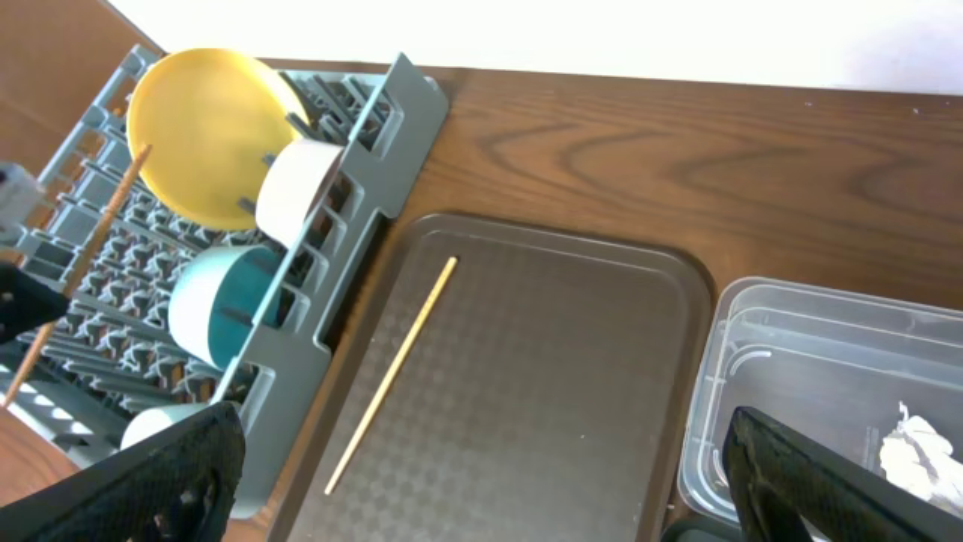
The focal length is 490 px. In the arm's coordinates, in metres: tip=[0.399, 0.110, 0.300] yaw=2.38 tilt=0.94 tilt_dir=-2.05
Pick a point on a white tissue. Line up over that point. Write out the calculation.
White tissue: at (918, 464)
Going straight down, the gripper lands at: (628, 493)
Error right in the picture ≈ 0.169 m
Error up in the picture ≈ 0.014 m
Picture right, in the arm's axes = (cos(yaw), sin(yaw)) = (cos(2.38), sin(2.38)) = (-0.724, 0.690)
Picture up, in the arm's axes = (-sin(yaw), cos(yaw)) = (-0.690, -0.724)
Move = error right × picture right + error up × picture up = 0.169 × (-0.724, 0.690) + 0.014 × (-0.690, -0.724) = (-0.132, 0.106) m
Goal = tip + move = (0.399, 0.110) + (-0.132, 0.106) = (0.267, 0.216) m
Length of the move = √((-0.132)² + 0.106²) = 0.169 m
Already lined up (within 0.02 m)? 0.169 ≥ 0.02, so no
